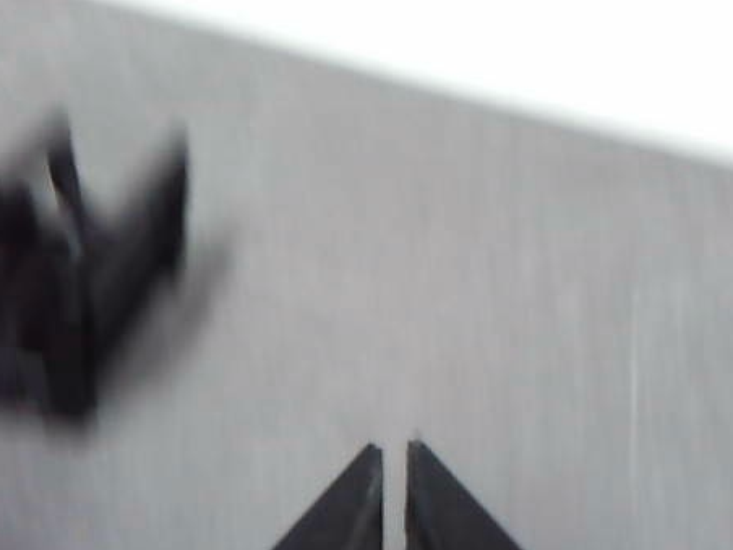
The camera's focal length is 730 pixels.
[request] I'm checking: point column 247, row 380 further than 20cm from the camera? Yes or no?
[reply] yes
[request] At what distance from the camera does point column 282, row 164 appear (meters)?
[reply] about 0.479m
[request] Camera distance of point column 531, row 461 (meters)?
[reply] about 0.320m
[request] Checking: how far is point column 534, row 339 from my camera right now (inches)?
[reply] about 15.4in
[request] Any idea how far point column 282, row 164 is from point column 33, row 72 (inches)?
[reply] about 7.2in
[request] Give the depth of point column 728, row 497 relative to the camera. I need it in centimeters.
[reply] about 32.8cm
